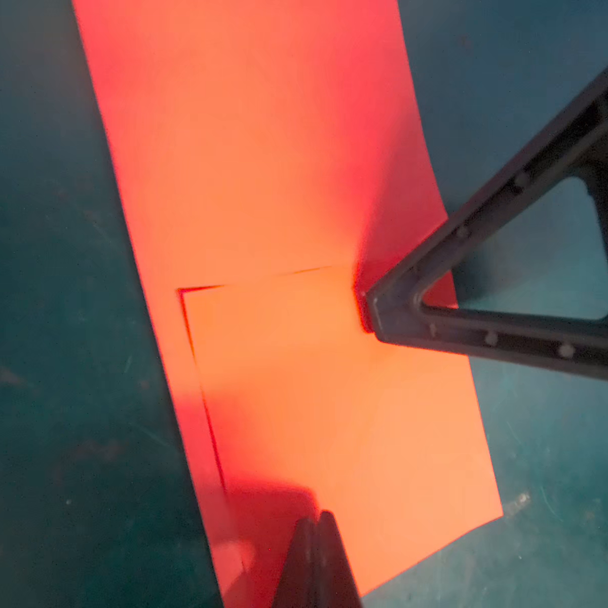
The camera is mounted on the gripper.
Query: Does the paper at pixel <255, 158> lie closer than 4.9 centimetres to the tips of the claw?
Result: Nope.
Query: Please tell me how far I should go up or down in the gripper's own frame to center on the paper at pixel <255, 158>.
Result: 8.3 centimetres up.
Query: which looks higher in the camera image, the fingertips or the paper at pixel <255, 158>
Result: The paper at pixel <255, 158>.
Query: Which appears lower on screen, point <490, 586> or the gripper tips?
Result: Point <490, 586>.
